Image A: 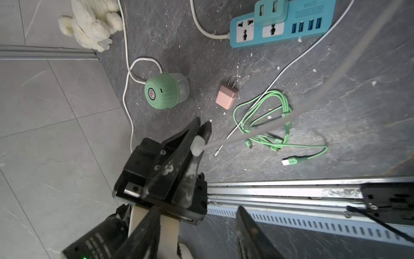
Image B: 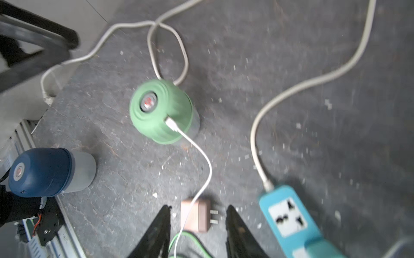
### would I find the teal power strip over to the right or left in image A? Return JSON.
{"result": "right"}

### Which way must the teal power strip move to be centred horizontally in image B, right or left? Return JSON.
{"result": "left"}

